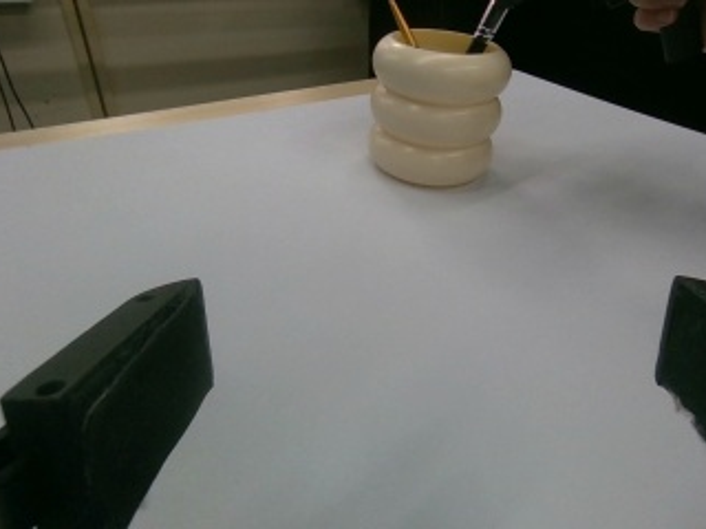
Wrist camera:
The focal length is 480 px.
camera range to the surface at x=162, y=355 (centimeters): 7.6
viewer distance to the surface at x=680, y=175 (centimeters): 41.9
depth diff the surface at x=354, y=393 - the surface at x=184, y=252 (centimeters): -7.8
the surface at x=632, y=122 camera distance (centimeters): 52.9
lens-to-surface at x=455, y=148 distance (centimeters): 35.0
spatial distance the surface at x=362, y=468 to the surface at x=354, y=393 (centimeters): 3.6
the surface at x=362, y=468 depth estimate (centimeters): 18.2
